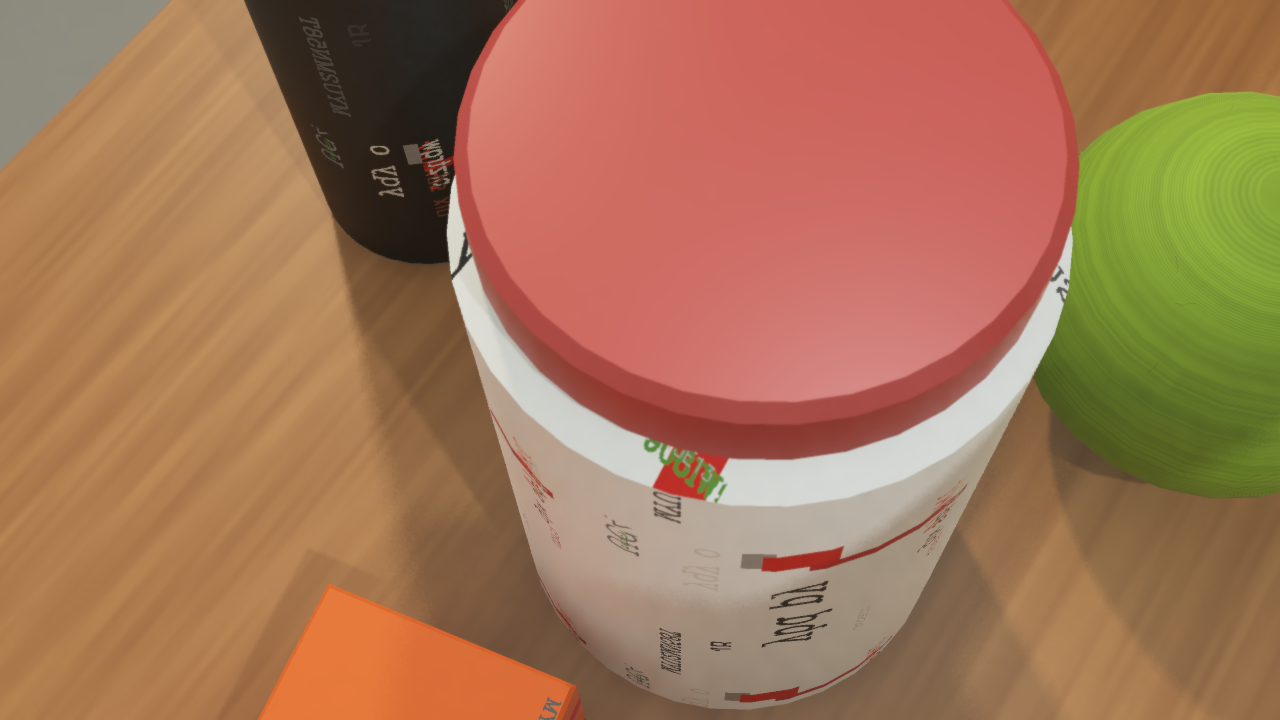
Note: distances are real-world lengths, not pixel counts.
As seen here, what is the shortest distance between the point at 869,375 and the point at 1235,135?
0.134m

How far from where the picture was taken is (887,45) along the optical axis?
0.189m

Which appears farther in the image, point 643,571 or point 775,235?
point 643,571

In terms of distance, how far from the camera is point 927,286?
17.4cm

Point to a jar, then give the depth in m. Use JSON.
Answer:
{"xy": [755, 311], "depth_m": 0.173}

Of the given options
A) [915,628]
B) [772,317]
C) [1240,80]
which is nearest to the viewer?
[772,317]

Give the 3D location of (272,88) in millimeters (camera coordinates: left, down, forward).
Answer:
(92, -68, 364)

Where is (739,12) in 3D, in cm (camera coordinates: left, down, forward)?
(-1.3, -4.6, 19.2)

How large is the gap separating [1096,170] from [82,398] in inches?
8.78

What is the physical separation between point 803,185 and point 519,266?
3.6 centimetres

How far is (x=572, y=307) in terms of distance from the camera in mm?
174

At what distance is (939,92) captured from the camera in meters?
0.186

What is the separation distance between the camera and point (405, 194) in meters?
0.309

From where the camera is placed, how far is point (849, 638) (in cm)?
25.7

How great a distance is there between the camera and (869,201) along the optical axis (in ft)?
0.587

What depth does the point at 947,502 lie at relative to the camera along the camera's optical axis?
21.1cm

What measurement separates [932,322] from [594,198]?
0.044m

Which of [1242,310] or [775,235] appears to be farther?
[1242,310]
